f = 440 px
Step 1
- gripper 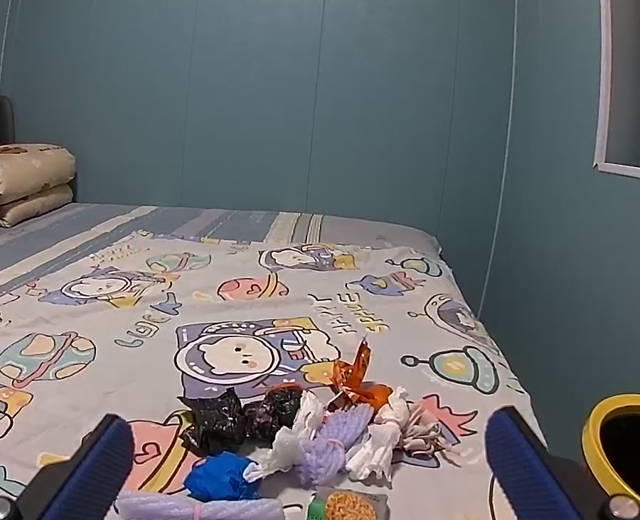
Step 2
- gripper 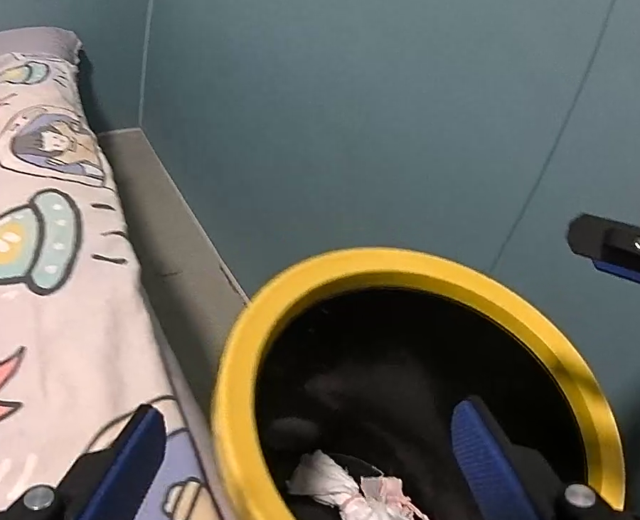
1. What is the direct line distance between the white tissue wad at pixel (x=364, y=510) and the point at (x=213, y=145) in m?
0.89 metres
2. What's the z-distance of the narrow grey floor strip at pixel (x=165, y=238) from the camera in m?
1.13 metres
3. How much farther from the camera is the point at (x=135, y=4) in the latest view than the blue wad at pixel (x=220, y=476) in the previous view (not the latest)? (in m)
0.91 metres
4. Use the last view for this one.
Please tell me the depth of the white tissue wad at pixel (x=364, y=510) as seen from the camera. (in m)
0.37 metres
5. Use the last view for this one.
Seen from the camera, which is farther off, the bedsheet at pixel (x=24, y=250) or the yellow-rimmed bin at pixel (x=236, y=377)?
The bedsheet
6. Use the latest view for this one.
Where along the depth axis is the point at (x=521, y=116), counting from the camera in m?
0.39 metres
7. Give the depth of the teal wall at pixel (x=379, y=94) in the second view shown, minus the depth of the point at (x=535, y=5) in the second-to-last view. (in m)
-0.85 metres
